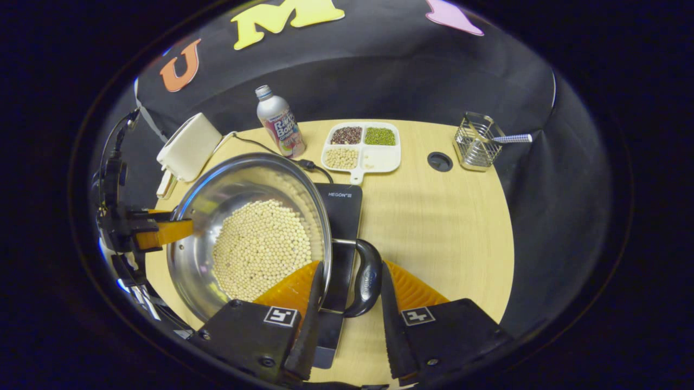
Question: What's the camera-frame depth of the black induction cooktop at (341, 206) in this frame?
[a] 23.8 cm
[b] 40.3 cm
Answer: a

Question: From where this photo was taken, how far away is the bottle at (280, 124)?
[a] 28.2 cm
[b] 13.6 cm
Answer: a

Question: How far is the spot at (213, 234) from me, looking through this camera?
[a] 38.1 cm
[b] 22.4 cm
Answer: b

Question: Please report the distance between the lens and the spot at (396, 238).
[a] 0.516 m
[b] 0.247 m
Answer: b

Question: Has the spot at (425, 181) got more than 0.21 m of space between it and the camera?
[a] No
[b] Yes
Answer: b

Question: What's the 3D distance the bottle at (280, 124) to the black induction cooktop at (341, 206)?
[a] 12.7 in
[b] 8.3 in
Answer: b

